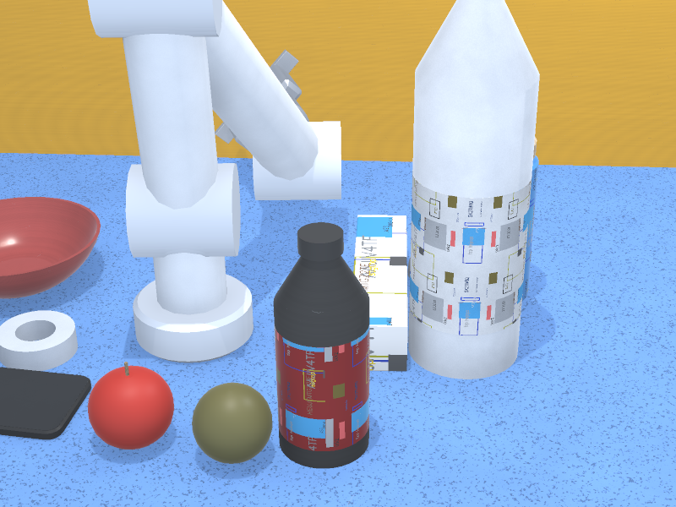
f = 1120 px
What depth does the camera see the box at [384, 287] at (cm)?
~91.2 cm
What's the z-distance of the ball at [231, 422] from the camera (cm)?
~75.0 cm
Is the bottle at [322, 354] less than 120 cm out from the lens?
Yes
